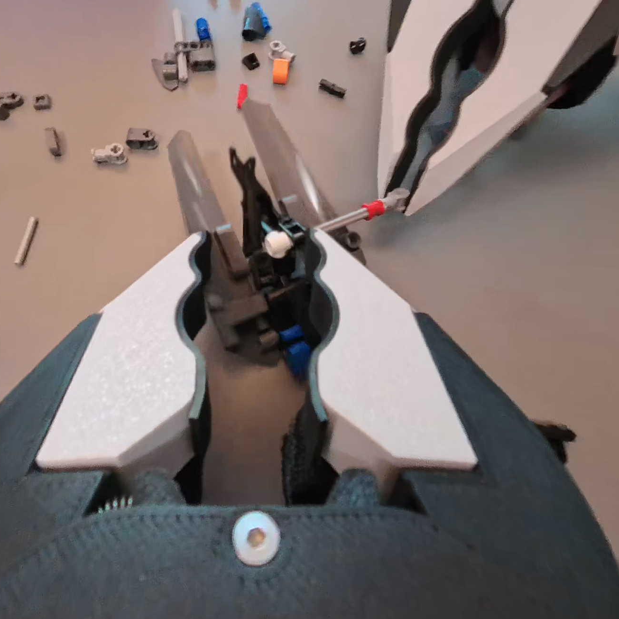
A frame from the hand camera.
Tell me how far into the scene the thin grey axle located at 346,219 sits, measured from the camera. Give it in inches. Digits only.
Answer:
6.3
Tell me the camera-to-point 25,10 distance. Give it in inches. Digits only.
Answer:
7.6
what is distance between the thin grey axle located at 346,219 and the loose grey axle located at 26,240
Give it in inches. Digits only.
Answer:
5.7
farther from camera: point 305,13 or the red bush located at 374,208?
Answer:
point 305,13
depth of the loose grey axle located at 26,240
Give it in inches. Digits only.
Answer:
6.2
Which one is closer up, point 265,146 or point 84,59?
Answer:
point 265,146
